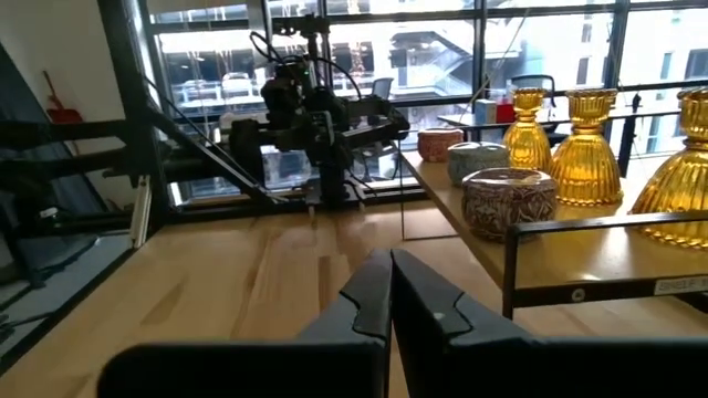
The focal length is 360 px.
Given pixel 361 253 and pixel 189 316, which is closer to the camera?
pixel 189 316

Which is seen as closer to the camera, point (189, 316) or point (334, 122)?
point (189, 316)

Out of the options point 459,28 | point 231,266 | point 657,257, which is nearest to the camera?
point 657,257

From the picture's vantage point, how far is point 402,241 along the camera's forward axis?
1.971 ft

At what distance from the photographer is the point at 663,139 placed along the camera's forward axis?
11.719ft

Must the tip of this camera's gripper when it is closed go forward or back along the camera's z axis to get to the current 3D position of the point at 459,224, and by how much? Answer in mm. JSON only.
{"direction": "forward", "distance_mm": 171}

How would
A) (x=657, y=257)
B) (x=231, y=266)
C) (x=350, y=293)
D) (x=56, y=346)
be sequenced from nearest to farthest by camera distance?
(x=350, y=293) → (x=657, y=257) → (x=56, y=346) → (x=231, y=266)

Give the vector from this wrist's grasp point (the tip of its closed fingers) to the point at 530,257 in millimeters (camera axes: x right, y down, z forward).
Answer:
(93, 16, 108)

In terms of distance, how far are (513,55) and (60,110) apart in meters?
3.919

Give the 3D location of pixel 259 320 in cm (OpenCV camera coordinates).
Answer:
(-11.9, 14.1, 41.8)

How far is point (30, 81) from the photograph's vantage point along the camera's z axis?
2.656 meters

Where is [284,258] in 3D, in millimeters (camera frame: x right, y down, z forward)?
(-120, 92, 568)

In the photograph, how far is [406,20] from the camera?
3.287 m

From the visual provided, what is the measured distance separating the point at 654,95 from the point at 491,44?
1991 mm

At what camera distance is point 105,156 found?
2.565 ft

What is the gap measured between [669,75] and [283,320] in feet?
16.380

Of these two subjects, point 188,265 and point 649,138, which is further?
point 649,138

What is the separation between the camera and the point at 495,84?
11.423ft

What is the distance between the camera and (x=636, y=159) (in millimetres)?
3199

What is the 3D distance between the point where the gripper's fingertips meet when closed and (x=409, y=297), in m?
0.030

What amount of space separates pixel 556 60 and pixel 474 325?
13.531 ft

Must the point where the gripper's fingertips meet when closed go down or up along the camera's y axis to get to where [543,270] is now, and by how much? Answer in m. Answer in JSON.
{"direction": "down", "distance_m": 0.021}

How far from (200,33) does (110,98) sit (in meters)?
0.979

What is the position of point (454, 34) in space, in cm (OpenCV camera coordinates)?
(87.7, -155.3, 333.6)

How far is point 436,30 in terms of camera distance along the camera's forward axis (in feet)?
10.888

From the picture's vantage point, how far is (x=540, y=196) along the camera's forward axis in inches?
8.63

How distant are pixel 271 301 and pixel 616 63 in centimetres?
438.8
